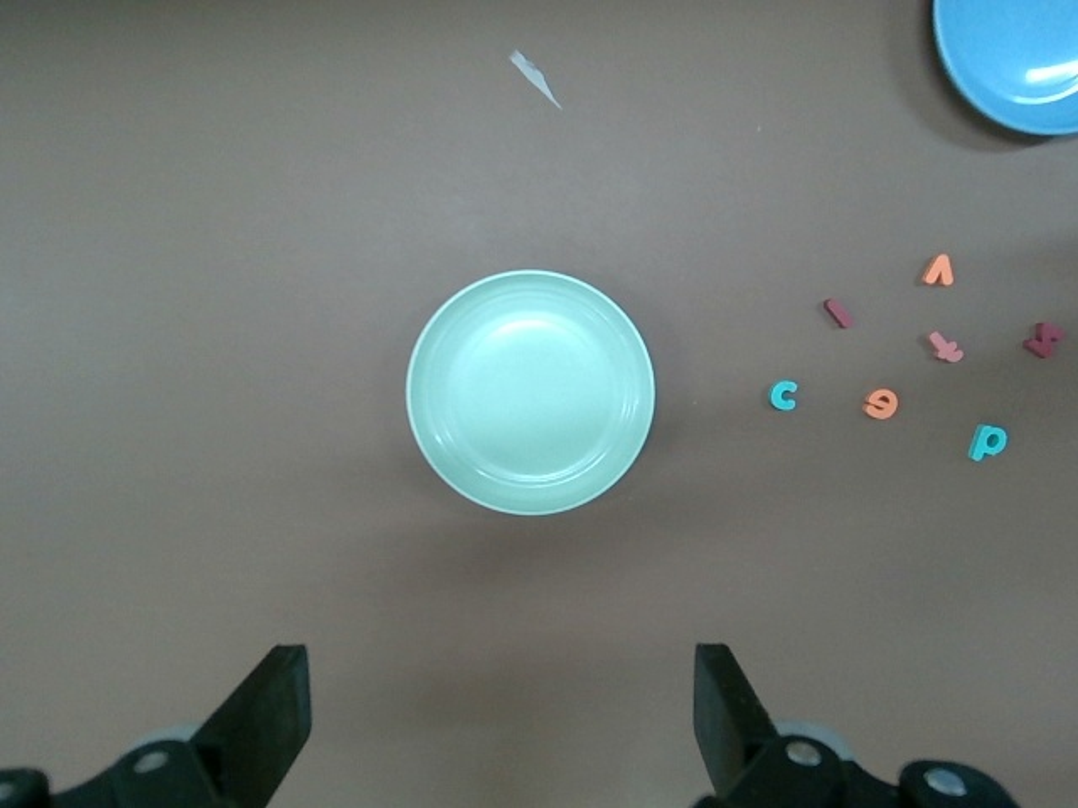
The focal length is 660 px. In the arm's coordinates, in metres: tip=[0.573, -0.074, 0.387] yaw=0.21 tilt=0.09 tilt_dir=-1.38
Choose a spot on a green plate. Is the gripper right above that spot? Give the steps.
Green plate: pixel (529, 371)
Spot straight below the gripper: (532, 405)
Gap right in the image ~ -0.002 m
Gap up in the image ~ 0.028 m
Image right, in the arm's axes = (cos(yaw), sin(yaw)) = (cos(0.21), sin(0.21)) = (0.978, 0.208)
Image up, in the arm's axes = (-sin(yaw), cos(yaw)) = (-0.208, 0.978)
Move = gap right * image right + gap up * image up = -0.002 * (0.978, 0.208) + 0.028 * (-0.208, 0.978) = (-0.008, 0.027) m
Target = tip + move = (0.573, -0.074) + (-0.008, 0.027) = (0.565, -0.047) m
Length of the move = sqrt((-0.008)**2 + 0.027**2) = 0.028 m
Lined up (within 0.02 m)? 0.028 >= 0.02, so no
